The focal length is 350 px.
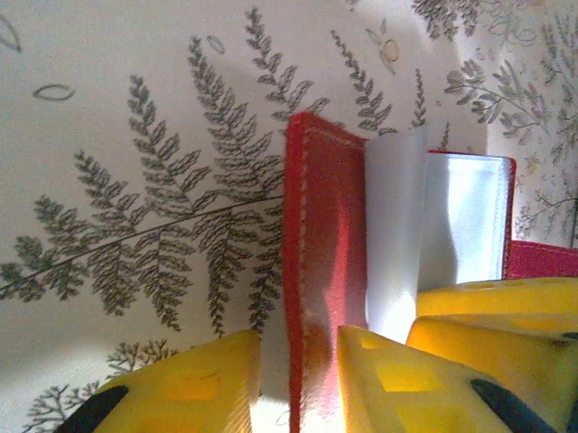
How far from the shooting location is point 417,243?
0.11 metres

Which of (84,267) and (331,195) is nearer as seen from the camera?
(84,267)

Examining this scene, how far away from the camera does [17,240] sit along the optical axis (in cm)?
7.0

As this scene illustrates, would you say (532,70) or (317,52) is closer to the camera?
(317,52)

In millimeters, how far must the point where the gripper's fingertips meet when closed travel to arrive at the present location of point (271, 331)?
15

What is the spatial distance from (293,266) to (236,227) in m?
0.02

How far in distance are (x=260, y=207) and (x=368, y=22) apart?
7.5 centimetres

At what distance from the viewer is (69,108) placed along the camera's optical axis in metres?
0.07

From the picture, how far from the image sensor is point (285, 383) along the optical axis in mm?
111

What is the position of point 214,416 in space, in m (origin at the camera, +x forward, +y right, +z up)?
(0.056, -0.012, -0.032)

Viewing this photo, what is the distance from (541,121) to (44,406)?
0.25 metres

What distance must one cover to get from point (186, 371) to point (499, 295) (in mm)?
106

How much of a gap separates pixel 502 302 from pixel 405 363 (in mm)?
69

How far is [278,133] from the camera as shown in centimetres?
10.2

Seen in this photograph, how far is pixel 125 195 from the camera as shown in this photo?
0.08 meters

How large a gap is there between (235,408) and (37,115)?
69mm

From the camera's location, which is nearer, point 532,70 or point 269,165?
point 269,165

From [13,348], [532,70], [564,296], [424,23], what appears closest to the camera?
[13,348]

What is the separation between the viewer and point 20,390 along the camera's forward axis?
72 mm

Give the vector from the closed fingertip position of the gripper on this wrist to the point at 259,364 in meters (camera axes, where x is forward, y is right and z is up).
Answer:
(0.003, -0.011, -0.006)

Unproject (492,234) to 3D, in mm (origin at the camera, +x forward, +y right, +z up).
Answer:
(156, 90, -8)

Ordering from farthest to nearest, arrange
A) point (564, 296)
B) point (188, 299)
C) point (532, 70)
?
1. point (532, 70)
2. point (564, 296)
3. point (188, 299)

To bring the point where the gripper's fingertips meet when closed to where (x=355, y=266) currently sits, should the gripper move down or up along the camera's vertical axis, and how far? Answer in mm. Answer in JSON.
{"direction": "up", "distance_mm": 18}

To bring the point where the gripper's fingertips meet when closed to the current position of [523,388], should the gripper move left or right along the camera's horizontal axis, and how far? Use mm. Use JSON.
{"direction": "right", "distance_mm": 43}

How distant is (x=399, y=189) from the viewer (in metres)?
0.11

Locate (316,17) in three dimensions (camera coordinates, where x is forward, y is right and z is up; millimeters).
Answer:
(106, 7, 61)

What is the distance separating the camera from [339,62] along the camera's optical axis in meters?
0.11
